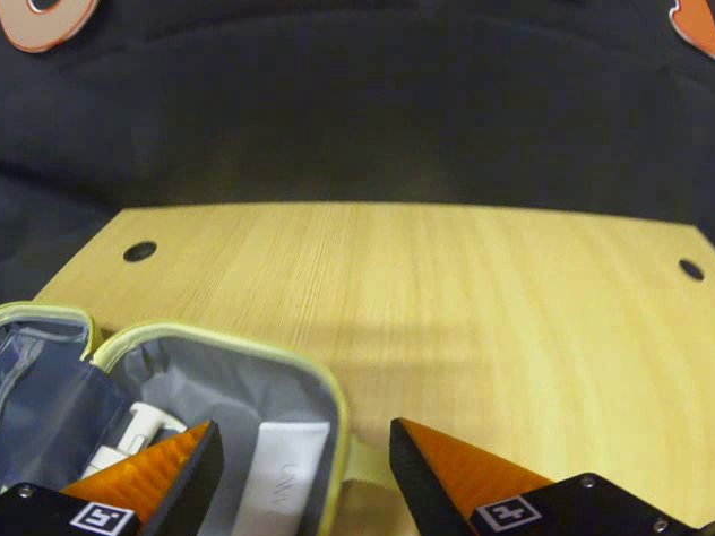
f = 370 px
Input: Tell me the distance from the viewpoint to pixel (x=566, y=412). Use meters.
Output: About 0.267 meters
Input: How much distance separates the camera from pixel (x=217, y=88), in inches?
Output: About 14.1 inches
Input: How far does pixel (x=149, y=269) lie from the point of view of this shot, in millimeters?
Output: About 437 millimeters
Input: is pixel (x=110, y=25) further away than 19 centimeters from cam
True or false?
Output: True
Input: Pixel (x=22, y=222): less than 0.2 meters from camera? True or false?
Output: False
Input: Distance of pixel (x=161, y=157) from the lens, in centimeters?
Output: About 44.5 centimeters
